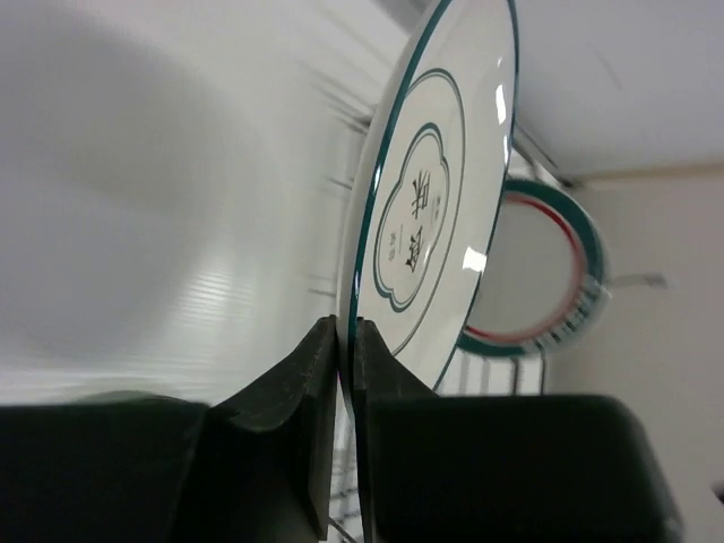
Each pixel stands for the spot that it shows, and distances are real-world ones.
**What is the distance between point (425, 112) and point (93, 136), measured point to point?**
8.6 in

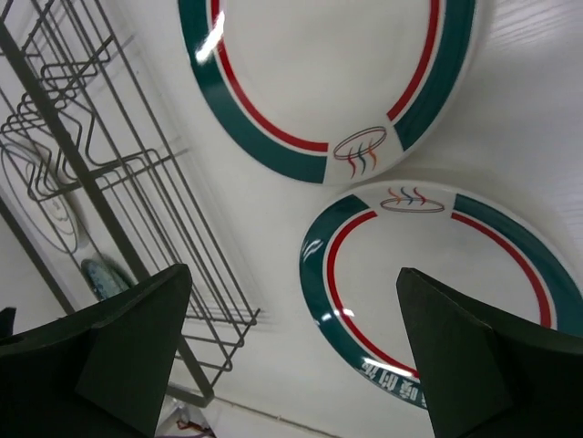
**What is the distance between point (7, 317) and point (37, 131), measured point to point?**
11.8 in

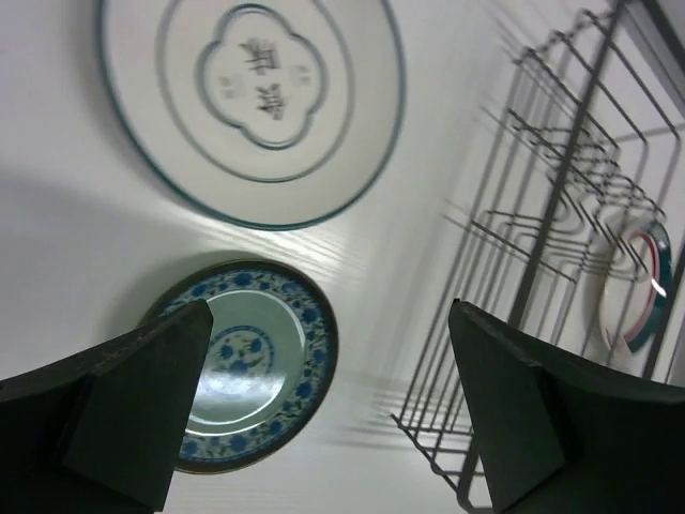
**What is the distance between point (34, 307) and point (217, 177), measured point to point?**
4.9 in

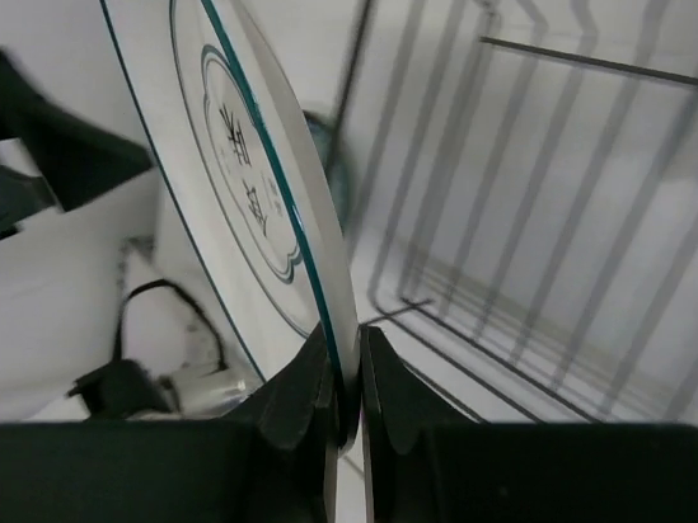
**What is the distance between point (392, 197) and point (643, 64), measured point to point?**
7.9 in

